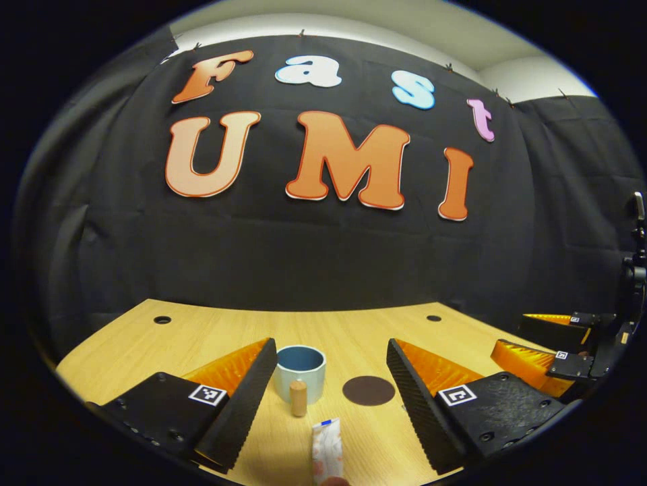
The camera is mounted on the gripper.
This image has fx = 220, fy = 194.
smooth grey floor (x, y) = No smooth grey floor in view.
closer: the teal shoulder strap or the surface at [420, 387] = Teal shoulder strap not found.
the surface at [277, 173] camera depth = 24.1 in.
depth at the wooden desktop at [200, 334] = 16.0 in.
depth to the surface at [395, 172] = 25.6 in.
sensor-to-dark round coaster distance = 10.7 in.
